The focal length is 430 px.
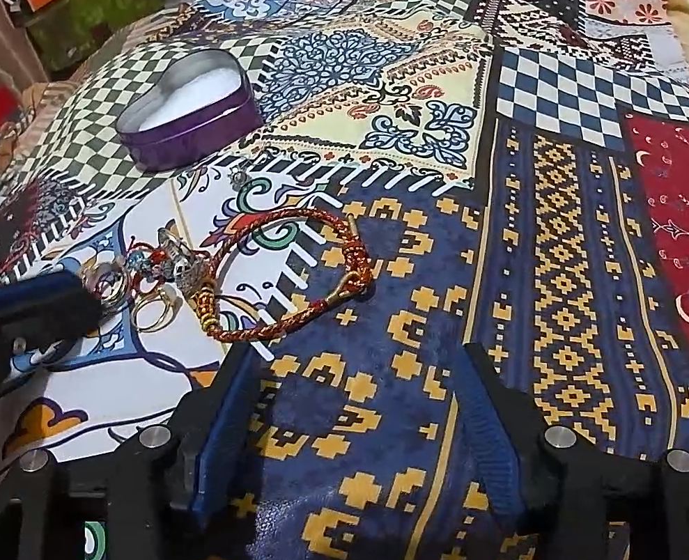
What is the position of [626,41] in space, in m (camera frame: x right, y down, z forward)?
(0.348, -0.286, 0.383)

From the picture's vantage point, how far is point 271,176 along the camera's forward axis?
193mm

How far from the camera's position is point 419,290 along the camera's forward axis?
0.145 meters

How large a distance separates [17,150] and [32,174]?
599 millimetres

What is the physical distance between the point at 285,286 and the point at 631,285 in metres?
0.138

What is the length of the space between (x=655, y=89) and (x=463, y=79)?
0.160 m

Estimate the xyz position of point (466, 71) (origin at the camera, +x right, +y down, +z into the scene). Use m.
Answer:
(0.073, -0.124, 0.229)

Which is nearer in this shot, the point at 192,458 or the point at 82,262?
the point at 192,458

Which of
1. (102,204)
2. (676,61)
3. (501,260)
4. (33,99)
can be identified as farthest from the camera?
(33,99)

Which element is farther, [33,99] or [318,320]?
[33,99]

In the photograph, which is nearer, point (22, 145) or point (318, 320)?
point (318, 320)

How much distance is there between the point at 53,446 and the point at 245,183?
0.458 feet

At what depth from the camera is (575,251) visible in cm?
16.4

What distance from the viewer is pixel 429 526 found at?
8.9 centimetres

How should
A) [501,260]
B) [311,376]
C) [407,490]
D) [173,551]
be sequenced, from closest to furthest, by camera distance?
[173,551]
[407,490]
[311,376]
[501,260]

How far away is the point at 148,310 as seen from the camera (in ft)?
0.504

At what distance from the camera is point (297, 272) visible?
0.515 feet

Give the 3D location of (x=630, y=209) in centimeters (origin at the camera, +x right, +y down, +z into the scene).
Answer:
(14.4, -3.3, 18.0)

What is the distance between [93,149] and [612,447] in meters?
0.359

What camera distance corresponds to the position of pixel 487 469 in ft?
0.265

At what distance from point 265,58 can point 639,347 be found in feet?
1.034

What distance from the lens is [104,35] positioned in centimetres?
105.7

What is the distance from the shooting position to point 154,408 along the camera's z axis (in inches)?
4.64
